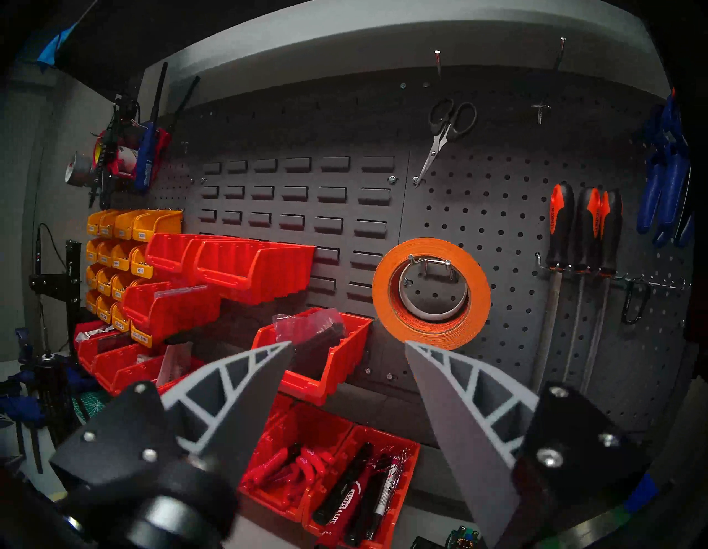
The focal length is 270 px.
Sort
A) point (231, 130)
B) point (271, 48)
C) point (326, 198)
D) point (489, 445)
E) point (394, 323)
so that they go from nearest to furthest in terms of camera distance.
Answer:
point (489, 445) < point (394, 323) < point (326, 198) < point (231, 130) < point (271, 48)

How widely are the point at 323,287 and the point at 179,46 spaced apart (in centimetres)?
73.7

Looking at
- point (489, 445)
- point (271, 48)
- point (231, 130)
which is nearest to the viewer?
point (489, 445)

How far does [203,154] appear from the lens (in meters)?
0.556

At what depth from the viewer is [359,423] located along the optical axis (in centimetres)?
44.6

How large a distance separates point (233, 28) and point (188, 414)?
1.018m

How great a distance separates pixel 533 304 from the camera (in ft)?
1.112

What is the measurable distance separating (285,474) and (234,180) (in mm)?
517

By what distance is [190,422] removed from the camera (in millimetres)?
68

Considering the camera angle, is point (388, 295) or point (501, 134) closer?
point (388, 295)

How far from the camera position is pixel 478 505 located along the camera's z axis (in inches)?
2.47

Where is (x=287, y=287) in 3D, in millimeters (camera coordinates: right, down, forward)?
(-92, 23, 398)

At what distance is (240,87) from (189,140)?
221 millimetres

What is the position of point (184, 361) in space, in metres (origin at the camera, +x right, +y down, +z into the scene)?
(-0.340, 0.183, 0.519)

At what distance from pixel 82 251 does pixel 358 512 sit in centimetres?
147.8

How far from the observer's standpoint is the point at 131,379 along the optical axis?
44.9 centimetres

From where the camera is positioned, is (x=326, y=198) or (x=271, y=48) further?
(x=271, y=48)

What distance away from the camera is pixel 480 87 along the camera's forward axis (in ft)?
1.150

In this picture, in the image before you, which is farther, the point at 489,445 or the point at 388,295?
the point at 388,295

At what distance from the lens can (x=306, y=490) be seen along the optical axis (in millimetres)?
279

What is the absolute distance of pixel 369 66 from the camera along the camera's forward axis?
52.3cm

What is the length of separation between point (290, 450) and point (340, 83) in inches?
23.10

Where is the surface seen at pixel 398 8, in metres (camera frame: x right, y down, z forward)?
(0.109, -0.578, 0.490)
